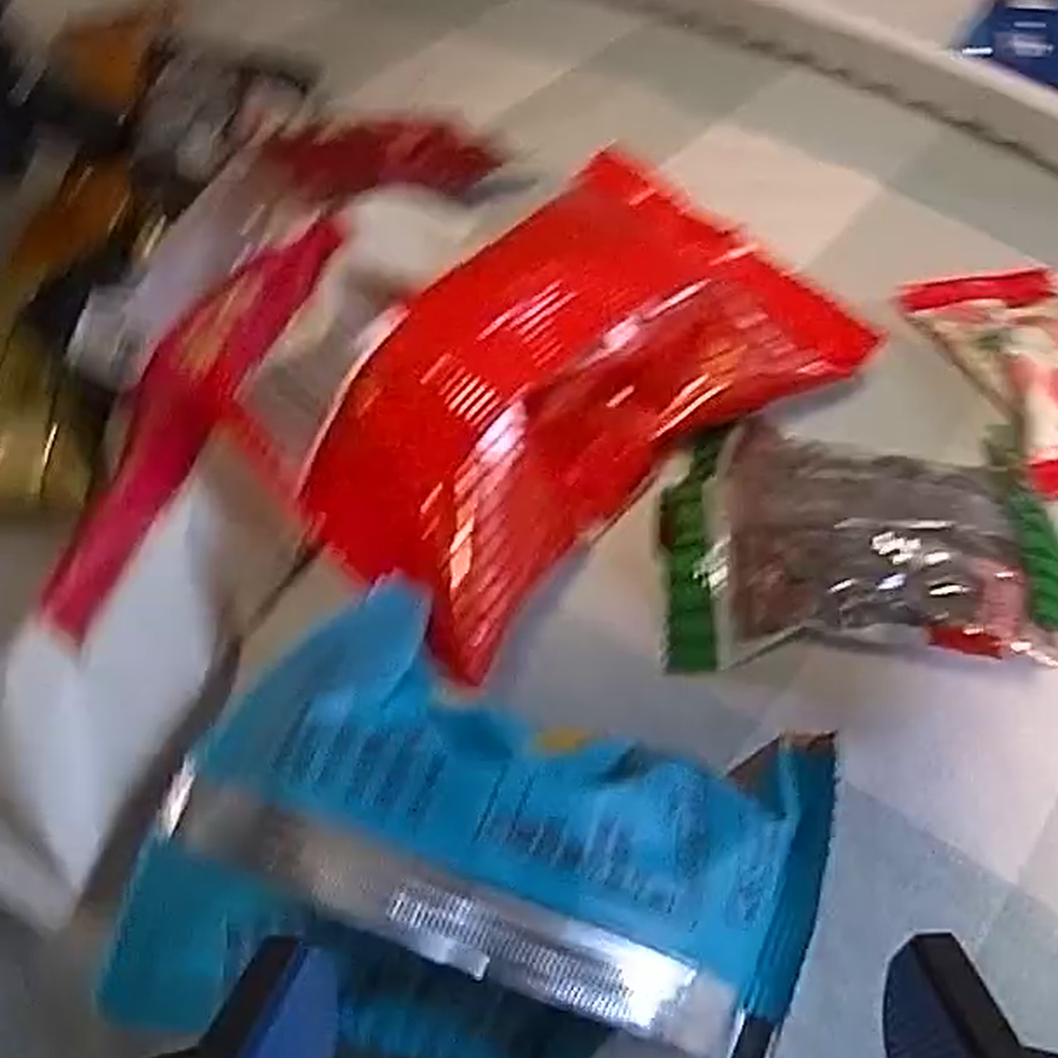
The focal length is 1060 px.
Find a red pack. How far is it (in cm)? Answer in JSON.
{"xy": [518, 403], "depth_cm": 17.5}
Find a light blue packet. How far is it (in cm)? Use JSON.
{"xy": [567, 930], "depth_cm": 13.8}
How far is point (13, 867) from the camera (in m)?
0.15
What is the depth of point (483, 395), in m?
0.17
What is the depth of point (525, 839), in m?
0.14
